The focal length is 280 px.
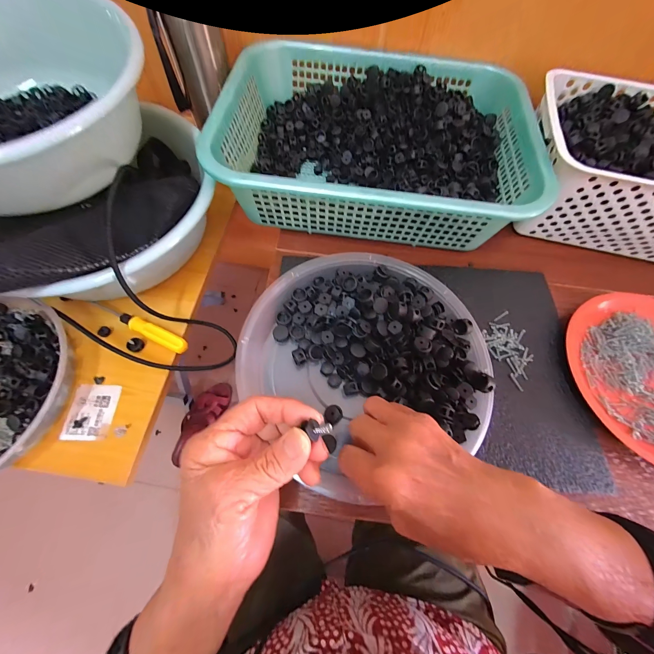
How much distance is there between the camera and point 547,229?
37.8cm

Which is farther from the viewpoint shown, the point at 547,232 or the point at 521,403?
the point at 547,232

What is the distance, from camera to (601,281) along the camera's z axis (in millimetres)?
426

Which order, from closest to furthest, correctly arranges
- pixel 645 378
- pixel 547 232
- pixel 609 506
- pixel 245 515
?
pixel 245 515 < pixel 609 506 < pixel 645 378 < pixel 547 232

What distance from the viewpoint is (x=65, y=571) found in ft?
4.096

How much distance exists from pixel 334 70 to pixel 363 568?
2.477ft

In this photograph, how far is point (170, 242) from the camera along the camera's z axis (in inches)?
12.03

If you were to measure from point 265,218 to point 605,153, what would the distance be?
40.7cm

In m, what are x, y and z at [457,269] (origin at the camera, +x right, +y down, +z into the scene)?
(0.170, -0.075, 0.371)

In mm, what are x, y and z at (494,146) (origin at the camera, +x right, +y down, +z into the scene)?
(230, -247, 389)

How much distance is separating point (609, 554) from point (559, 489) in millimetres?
126

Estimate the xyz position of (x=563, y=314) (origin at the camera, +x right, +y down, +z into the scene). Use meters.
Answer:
(0.284, -0.015, 0.341)

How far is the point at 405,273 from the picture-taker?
0.317 m

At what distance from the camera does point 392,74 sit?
41.3cm

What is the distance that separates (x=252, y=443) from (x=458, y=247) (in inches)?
13.28

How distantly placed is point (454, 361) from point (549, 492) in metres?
0.116

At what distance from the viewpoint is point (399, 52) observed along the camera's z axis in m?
0.406

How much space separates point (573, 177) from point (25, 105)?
64.9cm

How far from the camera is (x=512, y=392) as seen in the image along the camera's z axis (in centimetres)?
30.0

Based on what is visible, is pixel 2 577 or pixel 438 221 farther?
pixel 2 577

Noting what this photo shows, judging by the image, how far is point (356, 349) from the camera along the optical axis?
285 mm

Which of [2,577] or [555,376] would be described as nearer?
[555,376]

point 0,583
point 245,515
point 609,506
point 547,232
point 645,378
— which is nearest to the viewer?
point 245,515
